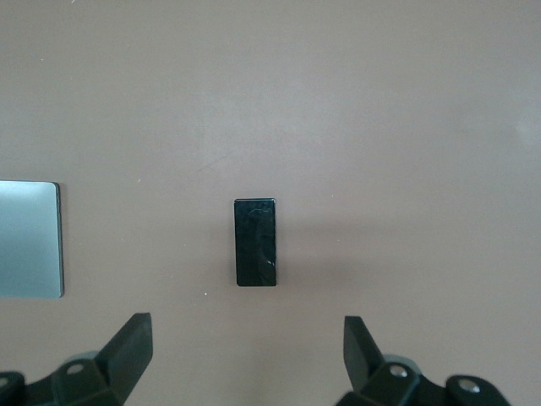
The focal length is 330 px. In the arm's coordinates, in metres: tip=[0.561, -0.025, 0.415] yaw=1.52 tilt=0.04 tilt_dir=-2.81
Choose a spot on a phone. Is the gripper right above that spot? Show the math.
Phone: at (254, 213)
Spot straight below the gripper: (267, 219)
Error right in the image ~ -0.023 m
Error up in the image ~ 0.011 m
Image right, in the arm's axes = (cos(yaw), sin(yaw)) = (cos(1.52), sin(1.52)) = (0.051, 0.999)
Image up, in the arm's axes = (-sin(yaw), cos(yaw)) = (-0.999, 0.051)
Move = error right * image right + error up * image up = -0.023 * (0.051, 0.999) + 0.011 * (-0.999, 0.051) = (-0.012, -0.022) m
New position = tip + move = (0.561, -0.025) + (-0.012, -0.022) = (0.549, -0.047) m
Distance to move = sqrt((-0.012)**2 + (-0.022)**2) = 0.025 m
Lined up (within 0.02 m)? 0.025 >= 0.02, so no
